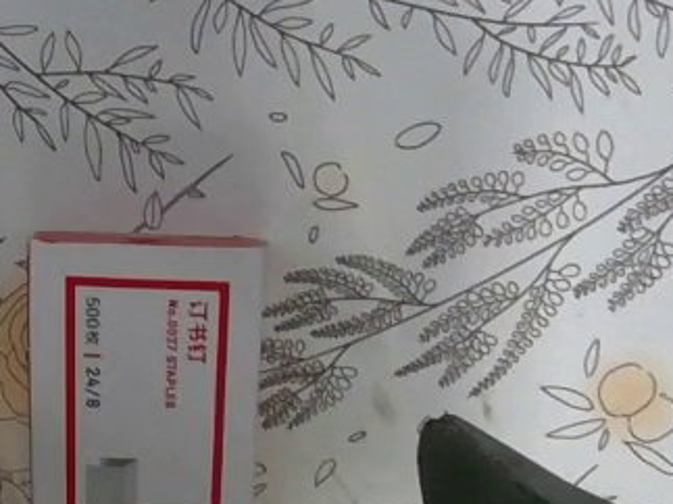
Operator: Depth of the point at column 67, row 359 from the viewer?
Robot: 14.7 centimetres
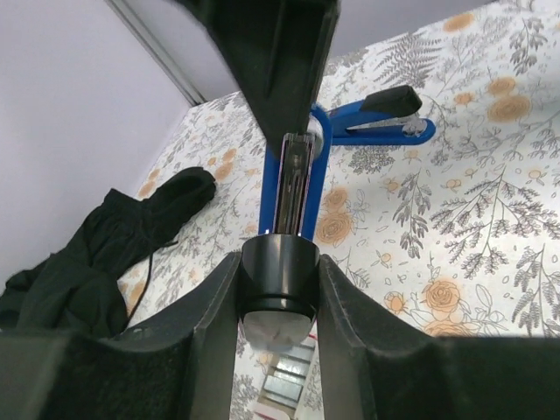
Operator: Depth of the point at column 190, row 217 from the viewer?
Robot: 57.1 centimetres
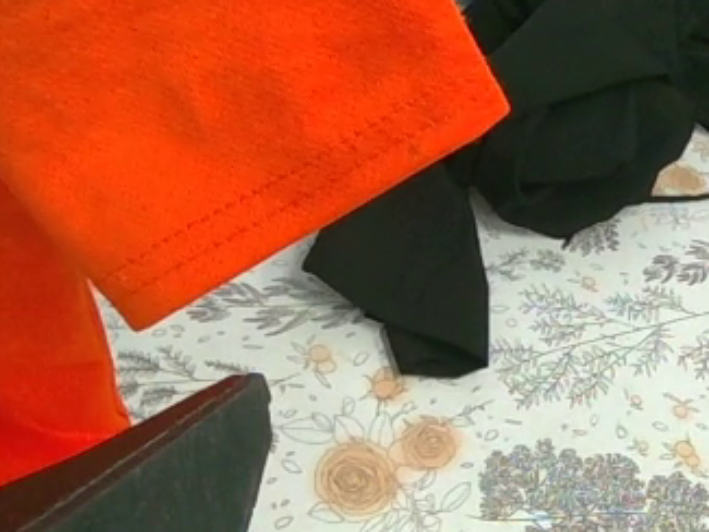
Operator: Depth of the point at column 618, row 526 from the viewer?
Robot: 45.3 centimetres
